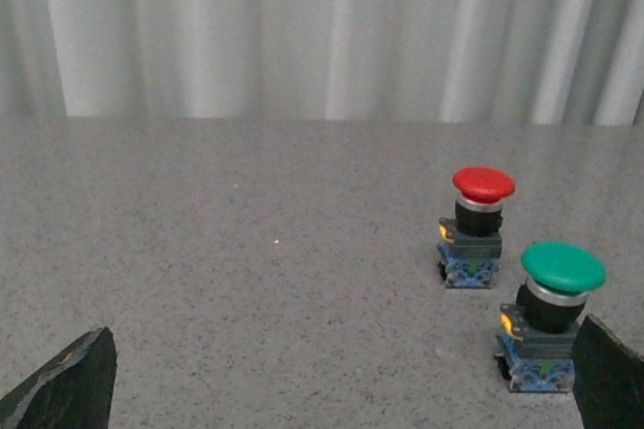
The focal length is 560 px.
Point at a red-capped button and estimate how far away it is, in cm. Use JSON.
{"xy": [483, 185], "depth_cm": 34.0}
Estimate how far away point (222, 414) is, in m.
0.28
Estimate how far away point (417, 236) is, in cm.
43.2
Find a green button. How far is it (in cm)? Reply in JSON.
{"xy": [560, 265], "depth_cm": 26.3}
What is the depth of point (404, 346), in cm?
32.2
